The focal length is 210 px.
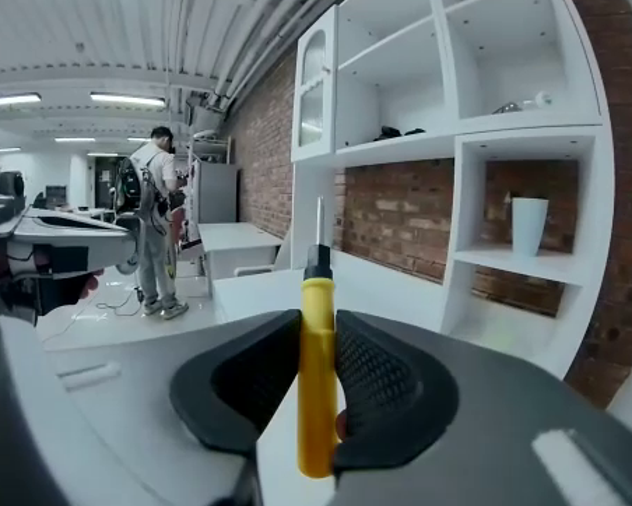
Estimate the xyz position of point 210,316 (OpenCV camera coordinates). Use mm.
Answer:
(-1009, 637, 1947)

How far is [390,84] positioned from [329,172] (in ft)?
1.669

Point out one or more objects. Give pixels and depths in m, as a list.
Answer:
- person (160, 229): 1.511 m
- screwdriver (315, 364): 0.108 m

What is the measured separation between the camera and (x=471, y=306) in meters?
0.558

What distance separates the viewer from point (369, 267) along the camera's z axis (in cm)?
92.1

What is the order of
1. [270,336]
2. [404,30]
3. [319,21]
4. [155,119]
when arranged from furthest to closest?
1. [155,119]
2. [319,21]
3. [404,30]
4. [270,336]

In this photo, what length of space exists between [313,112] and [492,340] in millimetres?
965

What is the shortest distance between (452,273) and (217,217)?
9.464 ft

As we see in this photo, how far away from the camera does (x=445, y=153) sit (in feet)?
1.687

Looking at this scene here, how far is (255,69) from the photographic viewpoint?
5.664 feet

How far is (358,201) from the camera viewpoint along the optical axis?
103.3 centimetres

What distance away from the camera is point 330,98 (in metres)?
0.613

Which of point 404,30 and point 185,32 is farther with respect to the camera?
point 185,32

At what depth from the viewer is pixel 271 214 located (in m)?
1.969

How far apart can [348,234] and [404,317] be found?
600 mm

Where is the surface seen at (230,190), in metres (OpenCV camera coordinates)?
(-1.208, -0.837, 2.742)

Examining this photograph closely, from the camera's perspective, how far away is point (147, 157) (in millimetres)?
1347
